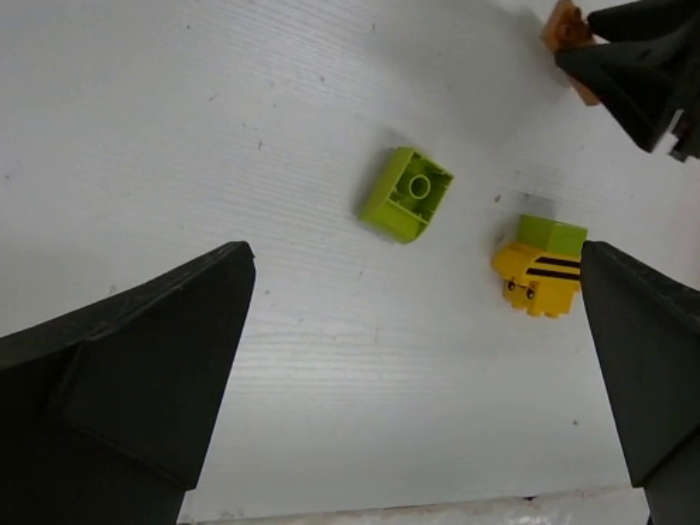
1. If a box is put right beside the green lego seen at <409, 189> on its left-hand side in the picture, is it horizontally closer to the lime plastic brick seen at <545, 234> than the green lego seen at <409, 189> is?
no
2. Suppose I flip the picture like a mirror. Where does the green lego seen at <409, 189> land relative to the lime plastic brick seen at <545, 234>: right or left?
right
